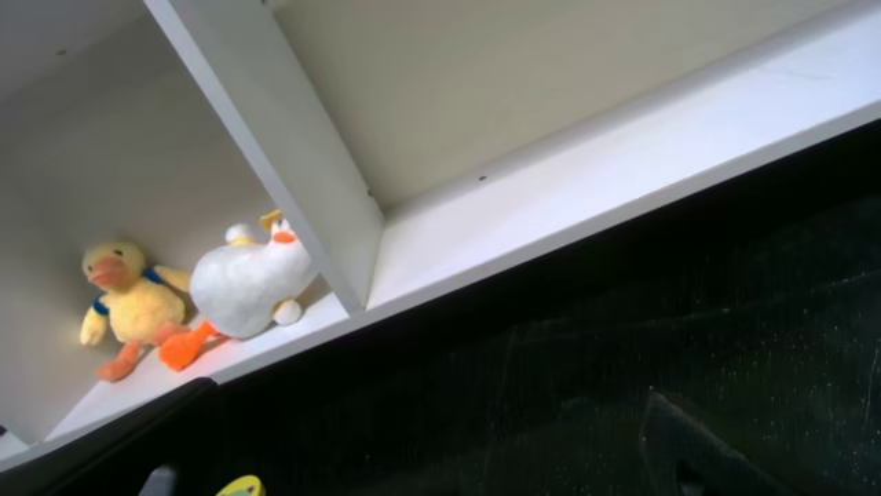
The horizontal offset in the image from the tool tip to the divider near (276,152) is 4.5 in left.
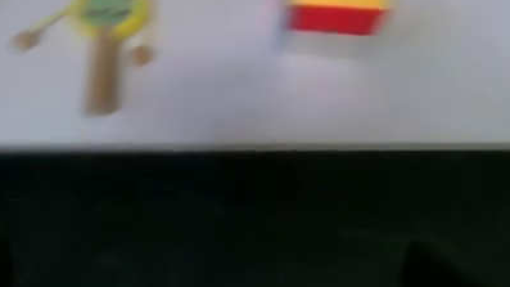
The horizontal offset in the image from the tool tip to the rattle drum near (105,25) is 3.1 in left.
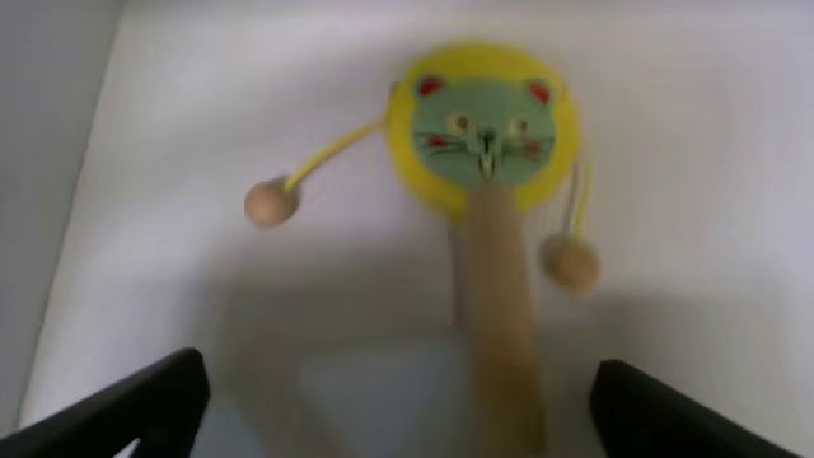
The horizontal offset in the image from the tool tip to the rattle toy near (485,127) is 0.8 in right.
